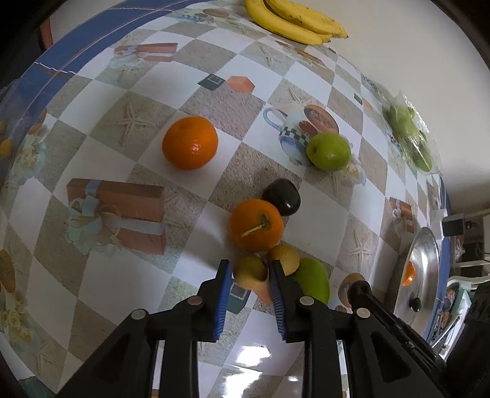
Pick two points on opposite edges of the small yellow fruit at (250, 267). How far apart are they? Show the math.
True span ≈ 2.5 cm
Endpoints: (250, 254), (250, 290)
Span in the image = 290 − 254 = 36 px
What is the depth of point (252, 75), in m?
0.171
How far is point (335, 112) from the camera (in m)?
0.201
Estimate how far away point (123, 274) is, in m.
0.109
